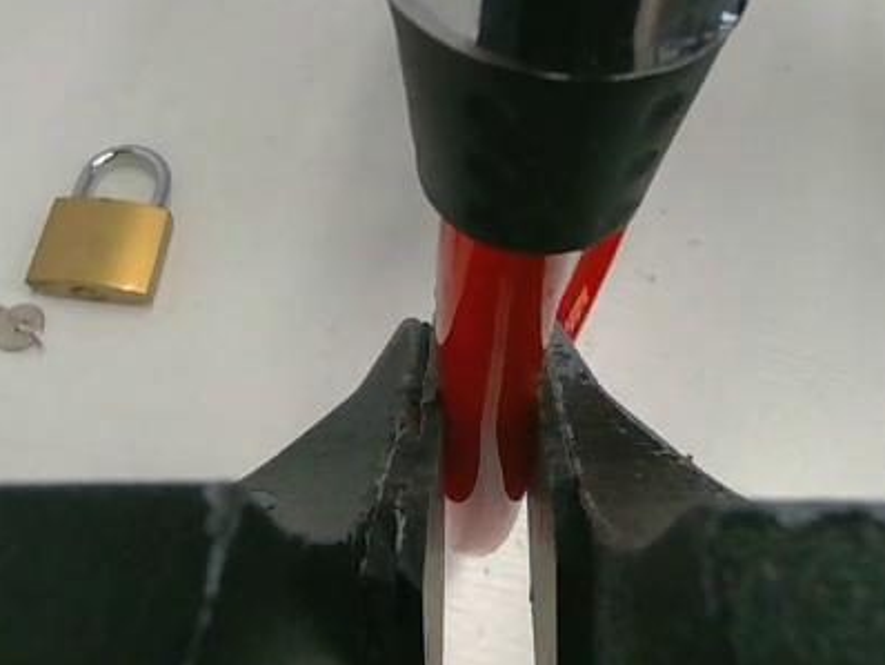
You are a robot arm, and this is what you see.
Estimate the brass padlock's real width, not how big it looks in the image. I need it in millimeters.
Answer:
48mm.
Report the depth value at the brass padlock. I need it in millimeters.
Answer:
348mm.
